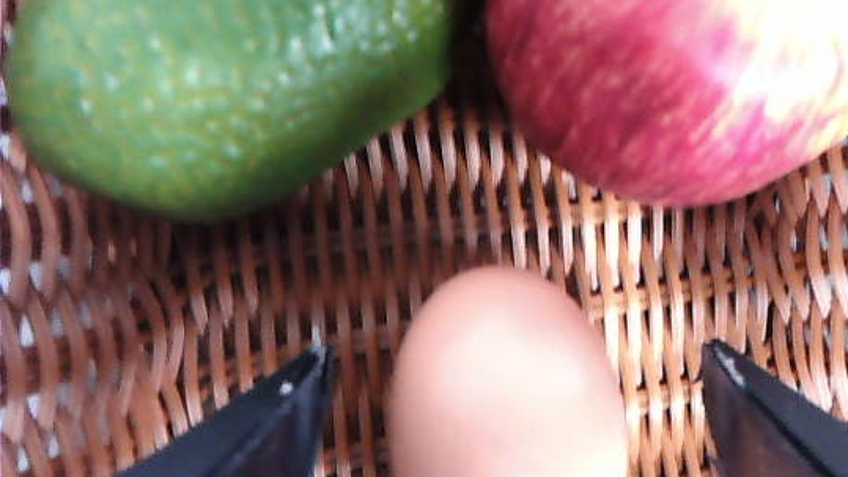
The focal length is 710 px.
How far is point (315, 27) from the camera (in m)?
0.105
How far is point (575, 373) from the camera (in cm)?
12.4
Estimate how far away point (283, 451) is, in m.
0.100
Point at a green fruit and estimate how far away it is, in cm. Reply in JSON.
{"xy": [260, 11], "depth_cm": 10.1}
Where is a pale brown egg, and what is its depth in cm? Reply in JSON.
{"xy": [505, 405], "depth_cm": 12.1}
